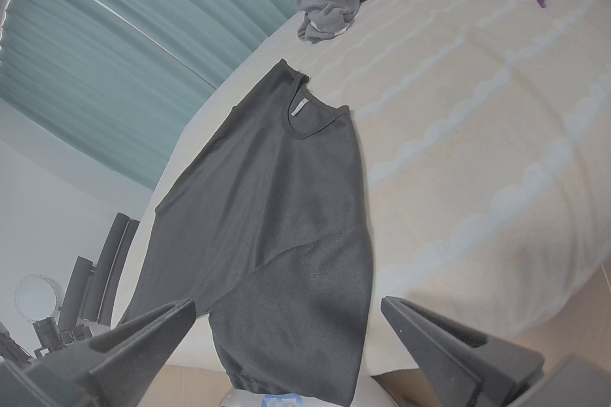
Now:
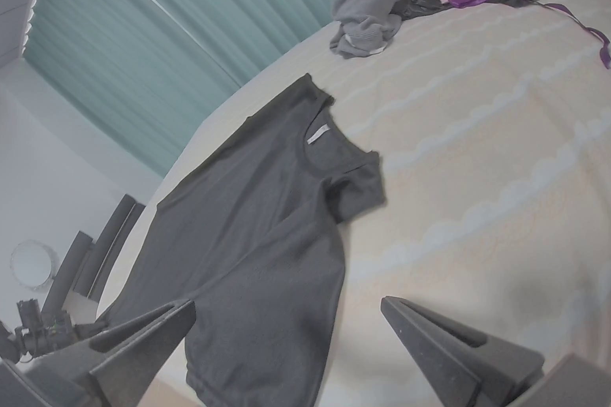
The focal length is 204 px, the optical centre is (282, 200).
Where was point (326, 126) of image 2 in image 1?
[306, 99]
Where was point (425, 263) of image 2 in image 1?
[401, 173]
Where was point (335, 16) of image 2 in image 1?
[299, 7]
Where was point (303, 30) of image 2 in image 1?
[270, 26]
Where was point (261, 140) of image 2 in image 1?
[248, 125]
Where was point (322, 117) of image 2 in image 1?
[301, 93]
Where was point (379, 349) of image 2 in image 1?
[381, 247]
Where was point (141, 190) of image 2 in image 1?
[133, 206]
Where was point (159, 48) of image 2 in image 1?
[132, 62]
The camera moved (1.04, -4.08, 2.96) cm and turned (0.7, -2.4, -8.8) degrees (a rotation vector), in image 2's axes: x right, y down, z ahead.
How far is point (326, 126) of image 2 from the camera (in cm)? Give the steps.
In image 1: (306, 99)
Lens distortion: too large to triangulate
Depth by eye ≈ 24.2 cm
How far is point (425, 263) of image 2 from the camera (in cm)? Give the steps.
In image 1: (401, 173)
Lens distortion: too large to triangulate
Depth by eye ≈ 10.3 cm
